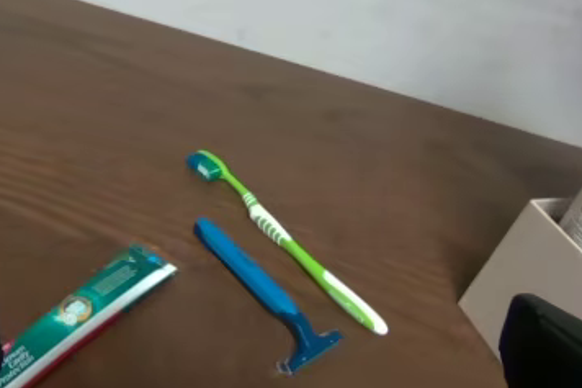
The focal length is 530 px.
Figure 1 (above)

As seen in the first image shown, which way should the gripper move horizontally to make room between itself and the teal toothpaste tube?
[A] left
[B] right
[B] right
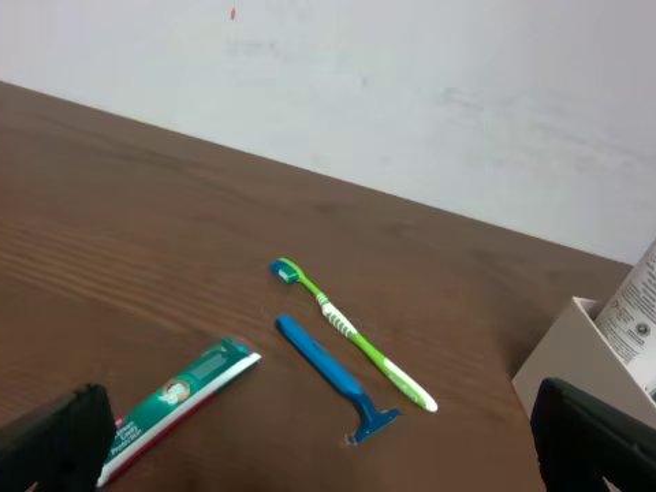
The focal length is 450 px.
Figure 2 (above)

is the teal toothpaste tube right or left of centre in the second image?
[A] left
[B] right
[A] left
